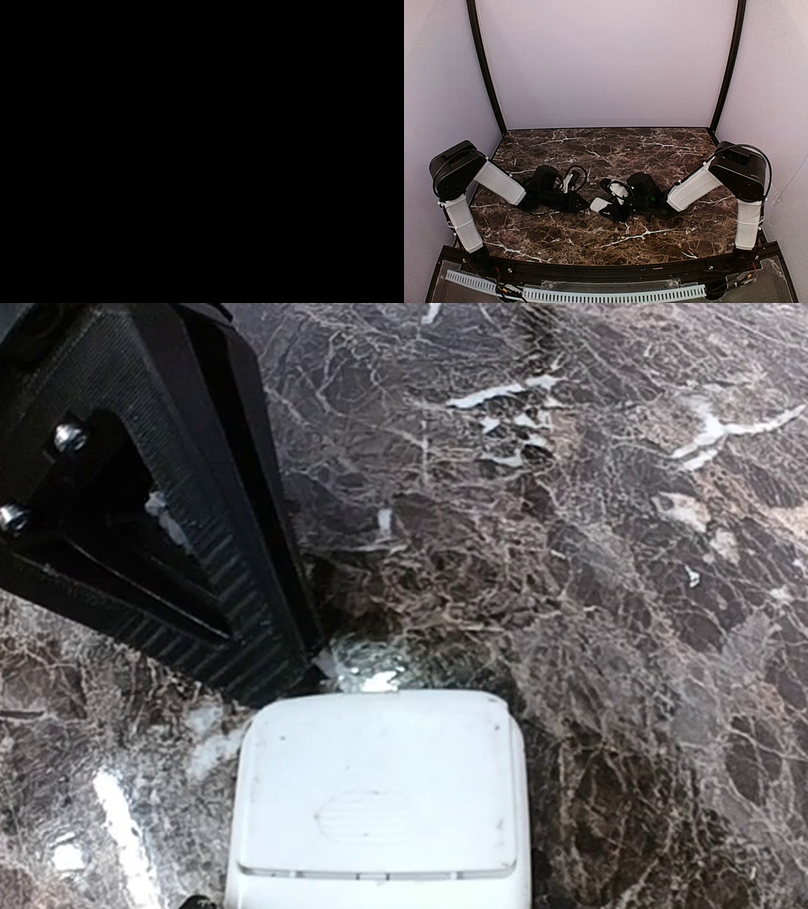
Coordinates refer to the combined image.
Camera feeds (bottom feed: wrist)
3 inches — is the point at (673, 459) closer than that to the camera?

no

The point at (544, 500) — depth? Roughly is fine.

15 centimeters

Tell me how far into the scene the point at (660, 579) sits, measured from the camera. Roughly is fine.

14 centimeters

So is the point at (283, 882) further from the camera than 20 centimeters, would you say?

no

